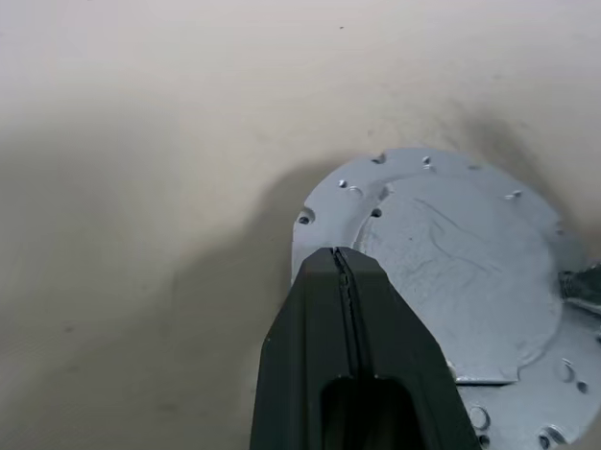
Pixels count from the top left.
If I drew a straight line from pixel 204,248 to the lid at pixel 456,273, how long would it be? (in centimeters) 7.4 cm
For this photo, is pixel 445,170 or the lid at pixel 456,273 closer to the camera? the lid at pixel 456,273
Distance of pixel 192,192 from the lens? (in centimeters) 12.4 cm
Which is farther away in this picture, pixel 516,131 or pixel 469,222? pixel 516,131
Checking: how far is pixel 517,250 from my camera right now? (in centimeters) 10.9 cm
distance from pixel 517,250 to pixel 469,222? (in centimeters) 1.6 cm
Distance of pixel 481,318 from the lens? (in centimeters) 9.9 cm
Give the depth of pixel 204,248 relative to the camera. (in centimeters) 11.5 cm
